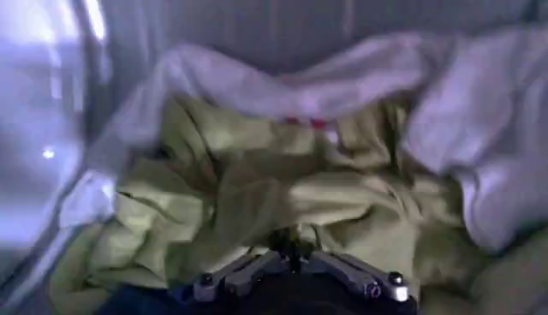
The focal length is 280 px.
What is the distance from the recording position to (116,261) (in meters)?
0.350

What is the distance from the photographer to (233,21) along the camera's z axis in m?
0.329

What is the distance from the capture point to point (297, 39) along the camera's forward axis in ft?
1.052

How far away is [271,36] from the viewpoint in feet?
1.067

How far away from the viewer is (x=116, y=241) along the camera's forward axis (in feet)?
1.135

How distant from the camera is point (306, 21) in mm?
313
